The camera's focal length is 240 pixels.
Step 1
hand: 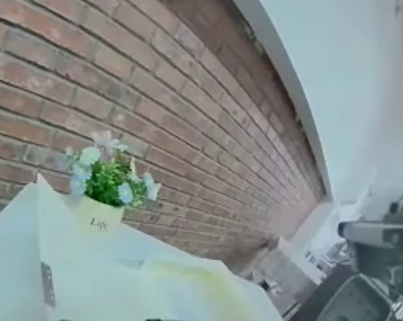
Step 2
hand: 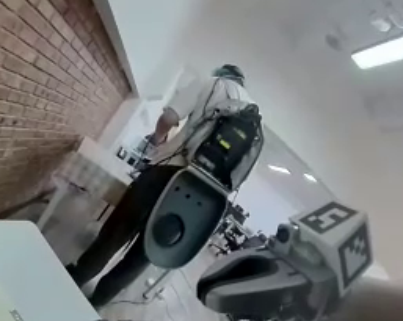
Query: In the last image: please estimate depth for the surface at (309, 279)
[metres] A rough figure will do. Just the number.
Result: 0.2
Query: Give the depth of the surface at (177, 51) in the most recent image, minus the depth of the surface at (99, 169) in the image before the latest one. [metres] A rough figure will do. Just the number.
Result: 2.6
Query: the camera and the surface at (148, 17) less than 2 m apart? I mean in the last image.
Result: yes
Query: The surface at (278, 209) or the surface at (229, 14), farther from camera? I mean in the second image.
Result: surface at (278, 209)
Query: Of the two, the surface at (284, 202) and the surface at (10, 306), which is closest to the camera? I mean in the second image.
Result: surface at (10, 306)
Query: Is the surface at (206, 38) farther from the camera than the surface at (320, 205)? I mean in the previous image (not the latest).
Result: no
